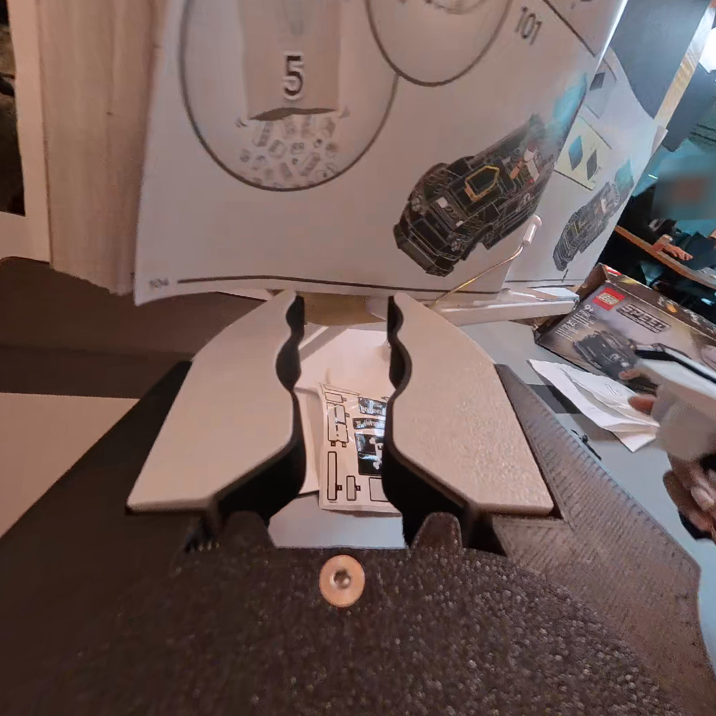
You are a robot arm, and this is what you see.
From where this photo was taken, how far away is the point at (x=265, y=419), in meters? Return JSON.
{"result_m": 0.078}
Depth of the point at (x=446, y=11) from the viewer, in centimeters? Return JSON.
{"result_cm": 9.0}
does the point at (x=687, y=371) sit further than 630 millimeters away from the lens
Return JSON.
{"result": false}
